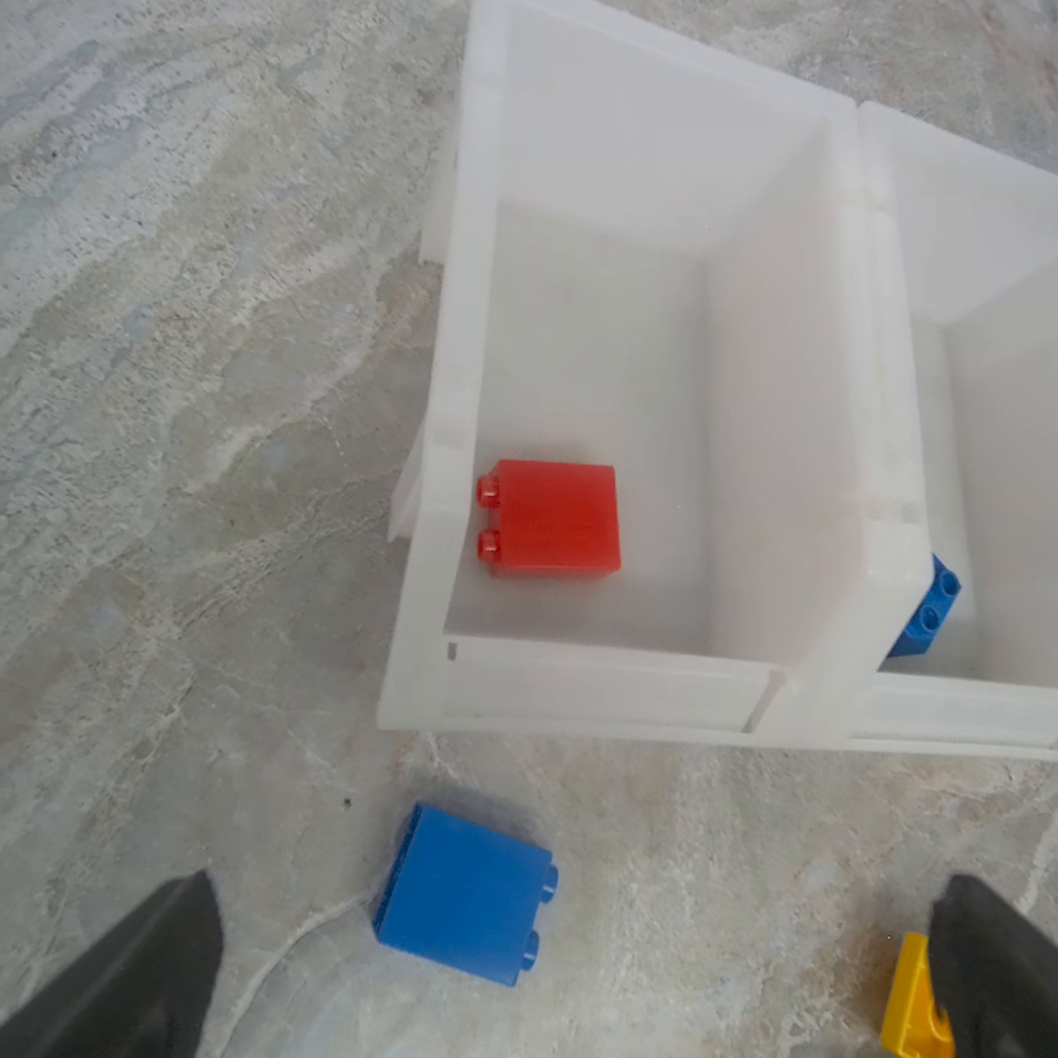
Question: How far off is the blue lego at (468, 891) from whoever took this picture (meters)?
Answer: 0.191 meters

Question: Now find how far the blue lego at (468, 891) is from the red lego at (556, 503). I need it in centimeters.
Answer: 10.0 centimeters

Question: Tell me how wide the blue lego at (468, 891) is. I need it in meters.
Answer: 0.039 meters

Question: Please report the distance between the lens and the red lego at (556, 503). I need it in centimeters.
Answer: 22.5 centimeters

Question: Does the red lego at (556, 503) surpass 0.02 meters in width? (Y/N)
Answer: Y

